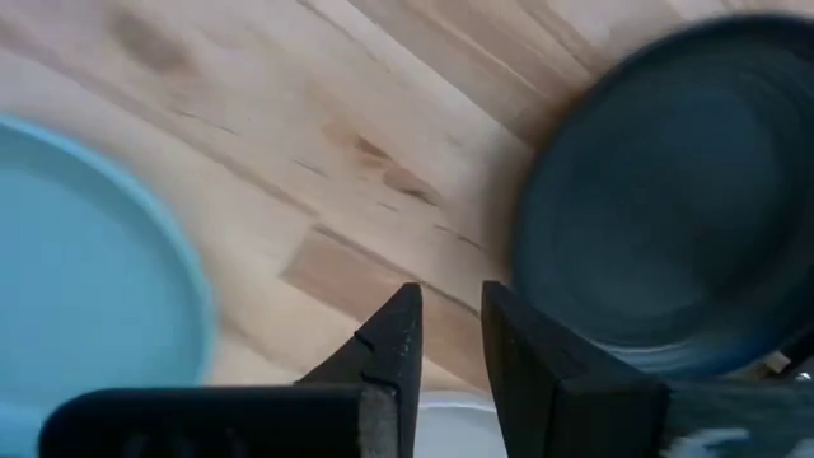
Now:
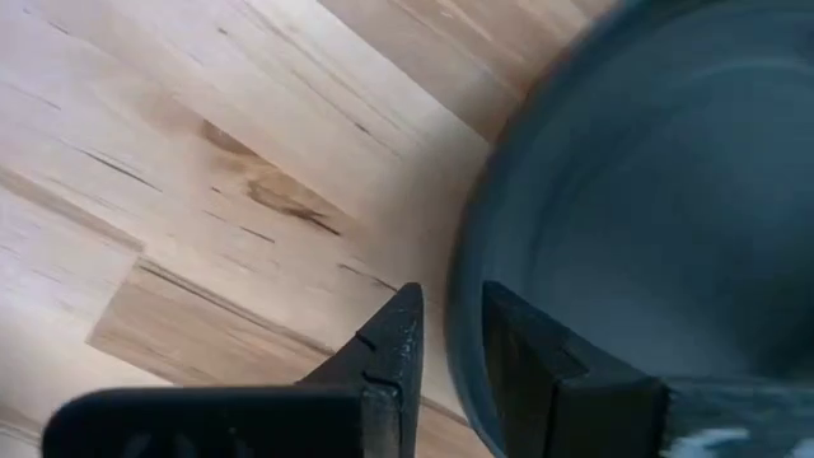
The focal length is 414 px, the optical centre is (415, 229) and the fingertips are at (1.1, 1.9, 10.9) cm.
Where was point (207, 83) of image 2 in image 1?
[362, 114]
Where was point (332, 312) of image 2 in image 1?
[432, 258]
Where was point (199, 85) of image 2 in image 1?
[357, 116]
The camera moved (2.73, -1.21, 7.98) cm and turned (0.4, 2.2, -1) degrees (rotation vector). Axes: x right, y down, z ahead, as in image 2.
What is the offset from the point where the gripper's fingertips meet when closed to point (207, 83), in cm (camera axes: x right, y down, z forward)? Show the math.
Match in image 1: (362, 114)
Lens distortion: small
Without the rotation = (362, 114) rotated by (-0.4, -2.2, 1) degrees = (348, 115)
Parallax in x = 348 - 207 = 141 px
Pixels from centre = 348 - 415 = -67 px
Depth = (focal length · move right - pixels from centre · move ahead) / parallax = (414 · 2.73 - (-67) · 7.98) / 141 = (1130.22 - (-534.66)) / 141 = 1664.88 / 141 = 11.8 cm
Right of the camera = (x - centre x) · depth / focal length = (207 - 415) · 11.8 / 414 = -5.9 cm
Down from the camera = (y - centre y) · depth / focal length = (83 - 229) · 11.8 / 414 = -4.2 cm
Offset = (right, down, depth) - fingertips = (-5.9, -4.2, 11.8) - (1.1, 1.9, 10.9) = (-7.0, -6.1, 0.9) cm
Would closing now pinch that exact spot? no
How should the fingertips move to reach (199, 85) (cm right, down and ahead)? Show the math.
Match in image 1: (357, 116)
Lens distortion: small
Without the rotation = (357, 116) rotated by (-0.4, -2.2, 1) degrees = (343, 117)
Parallax in x = 343 - 199 = 144 px
Pixels from centre = 343 - 415 = -72 px
Depth = (focal length · move right - pixels from centre · move ahead) / parallax = (414 · 2.73 - (-72) · 7.98) / 144 = (1130.22 - (-574.56)) / 144 = 1704.78 / 144 = 11.8 cm
Right of the camera = (x - centre x) · depth / focal length = (199 - 415) · 11.8 / 414 = -6.2 cm
Down from the camera = (y - centre y) · depth / focal length = (85 - 229) · 11.8 / 414 = -4.1 cm
Offset = (right, down, depth) - fingertips = (-6.2, -4.1, 11.8) - (1.1, 1.9, 10.9) = (-7.3, -6.0, 0.9) cm
Would closing now pinch that exact spot? no
